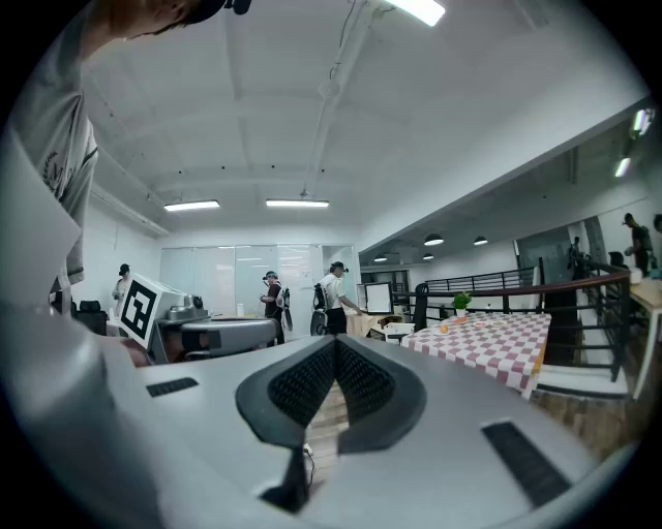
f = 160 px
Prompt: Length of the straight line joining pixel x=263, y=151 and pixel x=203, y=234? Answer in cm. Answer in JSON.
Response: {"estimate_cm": 270.5}

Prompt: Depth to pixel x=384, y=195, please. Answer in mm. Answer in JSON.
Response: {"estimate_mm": 3212}

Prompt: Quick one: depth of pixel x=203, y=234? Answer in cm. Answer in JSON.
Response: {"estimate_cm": 337.5}

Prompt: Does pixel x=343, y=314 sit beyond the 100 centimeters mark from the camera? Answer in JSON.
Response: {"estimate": true}

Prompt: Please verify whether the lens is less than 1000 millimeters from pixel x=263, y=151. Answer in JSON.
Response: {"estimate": false}

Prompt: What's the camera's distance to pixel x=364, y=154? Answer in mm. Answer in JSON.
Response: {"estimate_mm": 2808}

